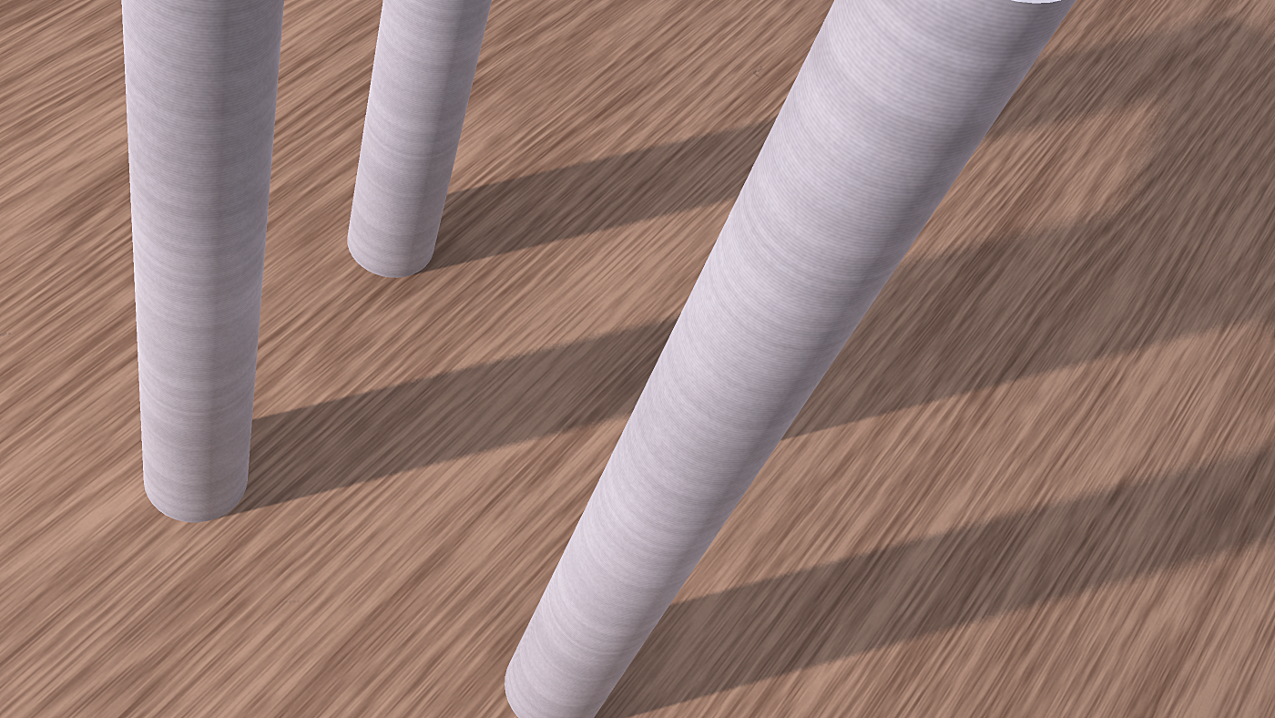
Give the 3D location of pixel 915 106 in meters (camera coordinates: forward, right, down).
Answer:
(0.175, 0.034, -0.031)

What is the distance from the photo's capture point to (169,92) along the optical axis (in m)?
0.24

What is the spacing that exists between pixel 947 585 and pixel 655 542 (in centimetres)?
16.8

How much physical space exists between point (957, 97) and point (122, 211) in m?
0.30

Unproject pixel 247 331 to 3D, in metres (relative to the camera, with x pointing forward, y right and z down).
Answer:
(0.305, -0.083, -0.006)

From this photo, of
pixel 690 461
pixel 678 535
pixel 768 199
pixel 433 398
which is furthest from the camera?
pixel 433 398

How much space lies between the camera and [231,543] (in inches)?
14.33

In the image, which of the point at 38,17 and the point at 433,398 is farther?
the point at 38,17

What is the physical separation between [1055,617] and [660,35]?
0.24m

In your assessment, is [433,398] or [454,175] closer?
[433,398]

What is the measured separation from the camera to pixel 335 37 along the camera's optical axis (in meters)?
0.47

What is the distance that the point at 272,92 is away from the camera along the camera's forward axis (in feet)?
0.82

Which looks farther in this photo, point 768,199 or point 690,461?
point 690,461

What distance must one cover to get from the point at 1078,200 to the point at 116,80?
0.33m

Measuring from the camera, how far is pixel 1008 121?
53.3 cm

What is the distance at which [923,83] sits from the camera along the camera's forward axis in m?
0.17

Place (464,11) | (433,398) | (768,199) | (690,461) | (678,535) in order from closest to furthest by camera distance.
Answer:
(768,199) < (690,461) < (678,535) < (464,11) < (433,398)

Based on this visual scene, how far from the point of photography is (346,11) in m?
0.48

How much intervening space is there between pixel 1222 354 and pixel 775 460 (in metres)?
0.18

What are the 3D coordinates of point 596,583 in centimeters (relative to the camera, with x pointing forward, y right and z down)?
(29.2, -0.8, 4.6)

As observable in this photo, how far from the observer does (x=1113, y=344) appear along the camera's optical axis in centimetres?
48.3

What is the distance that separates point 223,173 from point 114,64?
0.690ft

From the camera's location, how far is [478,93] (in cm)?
47.2
